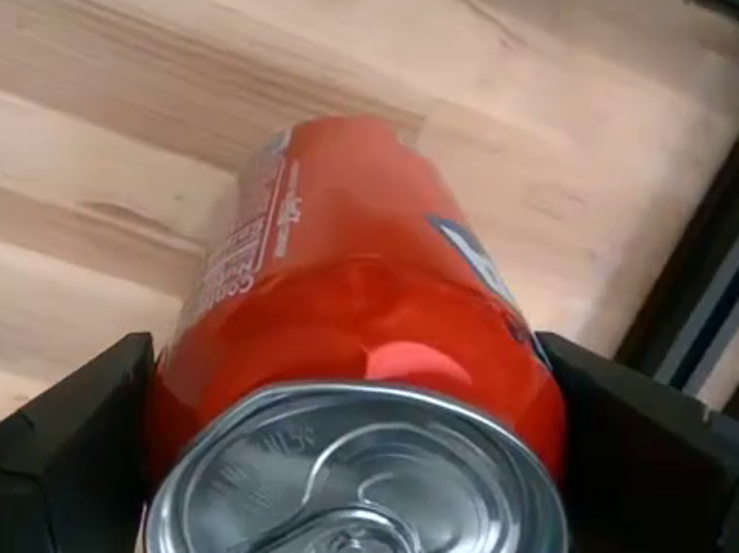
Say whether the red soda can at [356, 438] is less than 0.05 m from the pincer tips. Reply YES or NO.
YES.
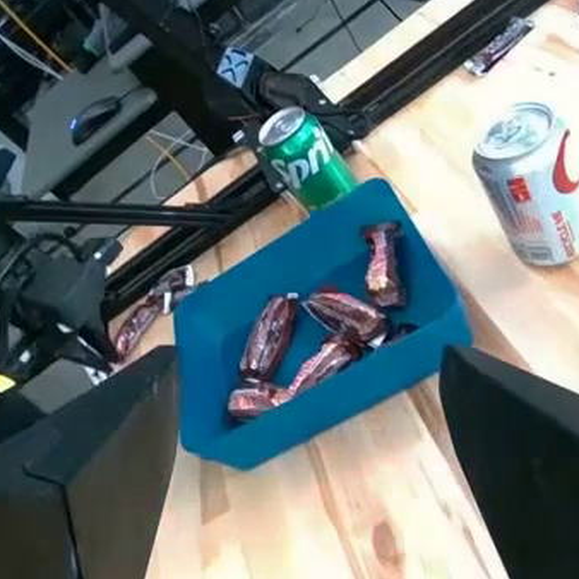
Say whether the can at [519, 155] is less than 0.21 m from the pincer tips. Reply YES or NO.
NO.
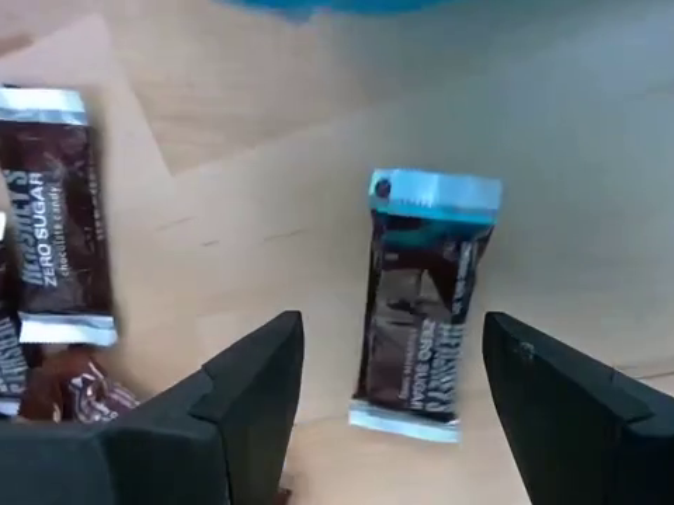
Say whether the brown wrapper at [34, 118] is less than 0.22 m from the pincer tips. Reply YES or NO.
YES.
